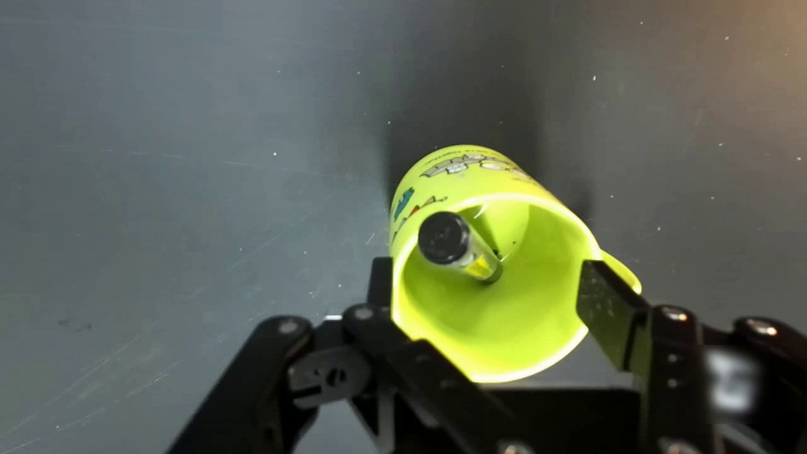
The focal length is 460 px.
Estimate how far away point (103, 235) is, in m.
0.272
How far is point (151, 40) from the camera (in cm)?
23.5
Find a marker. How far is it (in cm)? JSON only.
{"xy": [452, 244], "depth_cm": 15.6}
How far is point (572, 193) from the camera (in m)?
0.276
